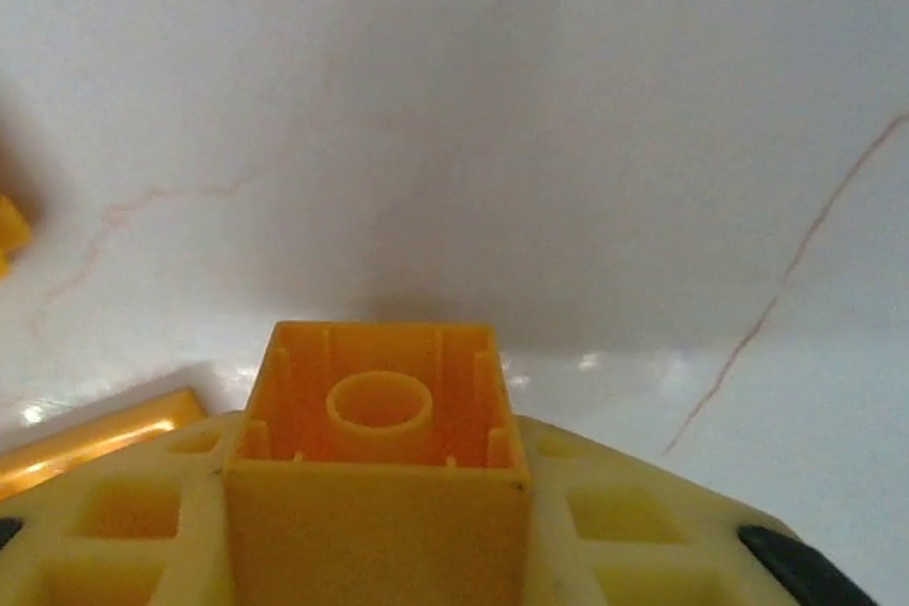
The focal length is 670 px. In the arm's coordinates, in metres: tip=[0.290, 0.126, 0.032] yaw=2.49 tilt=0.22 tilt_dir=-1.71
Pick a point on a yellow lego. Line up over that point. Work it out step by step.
Yellow lego: pixel (378, 402)
Going straight down, the gripper lands at: (379, 450)
Gap right in the picture ~ 0.000 m
Gap up in the picture ~ 0.008 m
Picture right, in the arm's axes = (cos(yaw), sin(yaw)) = (cos(2.49), sin(2.49)) = (-0.795, 0.606)
Picture up, in the arm's axes = (-sin(yaw), cos(yaw)) = (-0.606, -0.795)
Move = gap right * picture right + gap up * picture up = 0.000 * (-0.795, 0.606) + 0.008 * (-0.606, -0.795) = (-0.005, -0.006) m
Target = tip + move = (0.290, 0.126) + (-0.005, -0.006) = (0.285, 0.120) m
Length of the move = sqrt((-0.005)**2 + (-0.006)**2) = 0.008 m
Lined up to begin with (within 0.02 m)? 0.008 < 0.02, so yes
